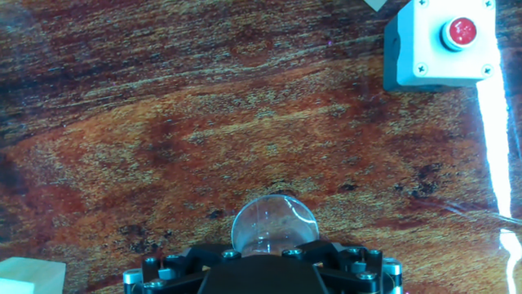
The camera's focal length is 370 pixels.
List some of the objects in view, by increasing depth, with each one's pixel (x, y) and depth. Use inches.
- white object: [416, 55]; 12.8 in
- white object: [18, 275]; 13.8 in

